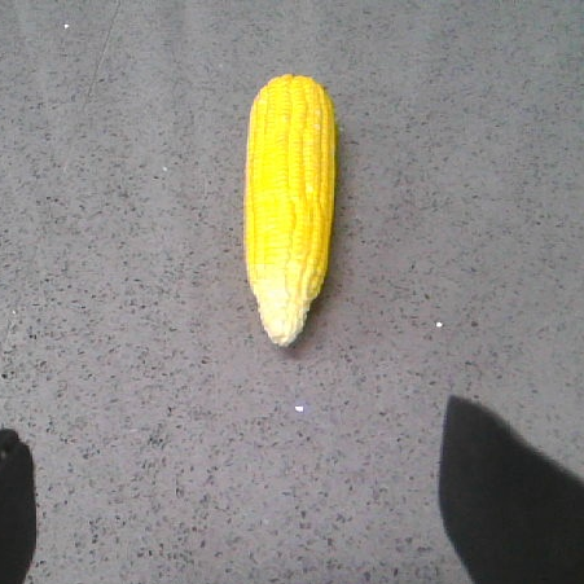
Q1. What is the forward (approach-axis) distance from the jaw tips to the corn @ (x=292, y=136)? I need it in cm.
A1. Around 25.8 cm

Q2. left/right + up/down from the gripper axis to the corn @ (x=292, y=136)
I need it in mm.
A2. Right: 29 mm, then up: 30 mm

